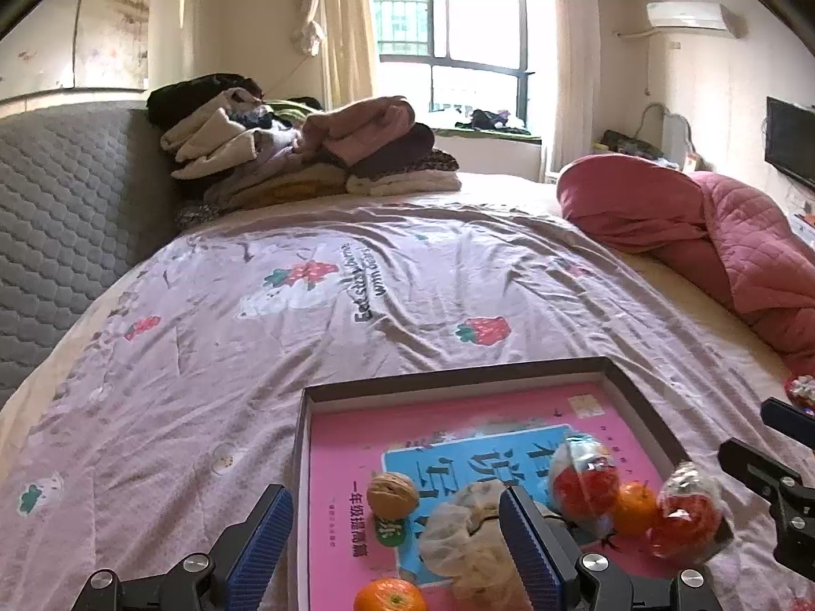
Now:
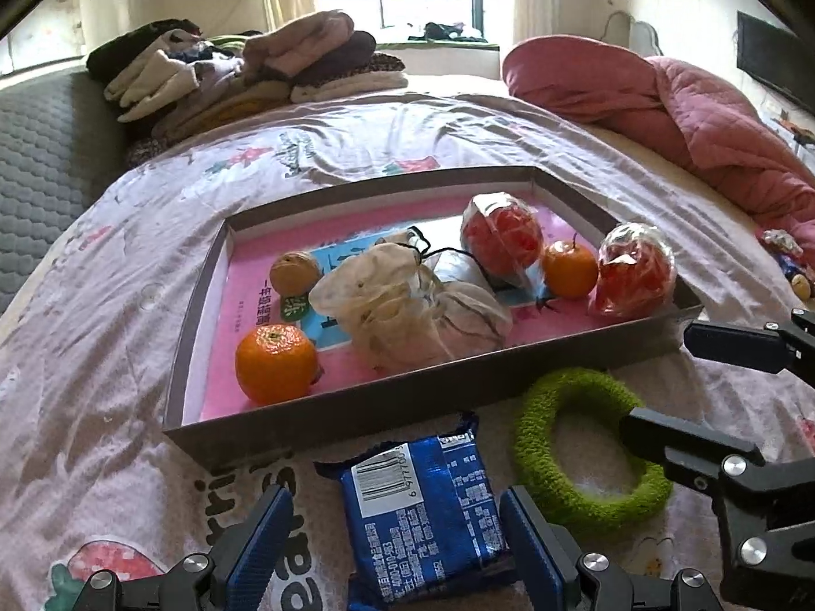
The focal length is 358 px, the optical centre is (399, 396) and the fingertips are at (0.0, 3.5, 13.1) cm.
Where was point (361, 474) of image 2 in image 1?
out of view
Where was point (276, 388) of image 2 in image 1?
out of view
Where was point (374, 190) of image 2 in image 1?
[457, 379]
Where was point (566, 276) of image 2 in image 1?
[631, 522]
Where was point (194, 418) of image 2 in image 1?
out of view
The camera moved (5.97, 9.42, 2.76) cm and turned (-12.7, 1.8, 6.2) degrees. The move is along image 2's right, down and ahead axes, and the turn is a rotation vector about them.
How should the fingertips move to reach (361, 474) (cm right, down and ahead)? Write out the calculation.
Match in image 1: out of view, so can't triangulate
Depth by eye ≈ 12.3 cm
Right of the camera = (x - centre x) × depth / focal length = (361 - 399) × 12.3 / 358 = -1.3 cm
Down from the camera = (y - centre y) × depth / focal length = (474 - 396) × 12.3 / 358 = 2.7 cm
From the fingertips = (right, down, depth) - fingertips = (-1.3, 2.7, 12.3) - (0.0, 3.5, 13.1) = (-1.3, -0.8, -0.8) cm
Between the fingers? yes
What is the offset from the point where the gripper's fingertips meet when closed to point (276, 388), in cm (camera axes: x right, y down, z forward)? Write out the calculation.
Match in image 1: out of view, so can't triangulate
Depth by eye ≈ 15.3 cm
Right of the camera ≈ -5.5 cm
Down from the camera ≈ -0.4 cm
From the fingertips = (right, down, depth) - fingertips = (-5.5, -0.4, 15.3) - (0.0, 3.5, 13.1) = (-5.5, -3.9, 2.2) cm
Between the fingers? no
